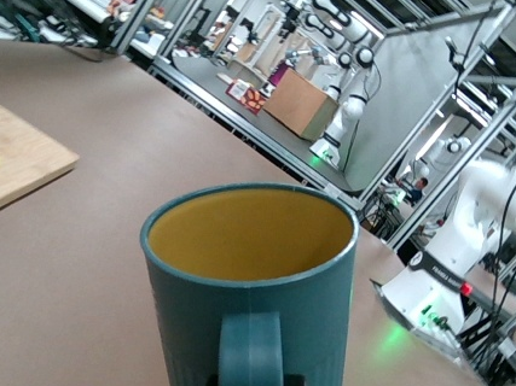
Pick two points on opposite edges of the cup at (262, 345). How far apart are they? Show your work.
Physical size ≈ 6.5 cm
Endpoints: (162, 345), (345, 345)
Size in pixels = 345 − 162 = 183 px
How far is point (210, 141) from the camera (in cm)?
130.7
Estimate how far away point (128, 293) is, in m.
0.467
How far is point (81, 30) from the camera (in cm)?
139.3
